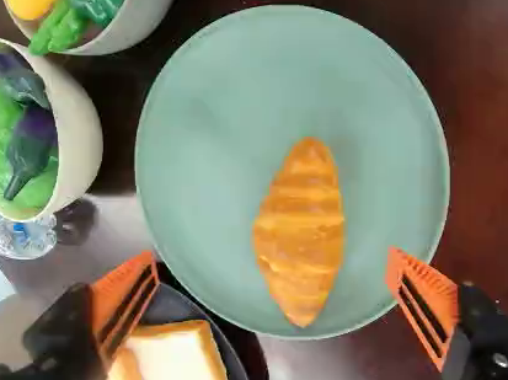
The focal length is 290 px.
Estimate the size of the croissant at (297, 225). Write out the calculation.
Real span ≈ 13.4 cm
Endpoints: (297, 144), (297, 325)
Span in pixels = 325 - 144 = 181 px
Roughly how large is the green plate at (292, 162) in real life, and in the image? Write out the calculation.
Real span ≈ 24.6 cm
Endpoints: (292, 5), (292, 338)
Span in pixels = 338 - 5 = 333 px
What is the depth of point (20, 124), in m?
0.215
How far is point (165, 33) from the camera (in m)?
0.253
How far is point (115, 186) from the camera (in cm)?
30.9
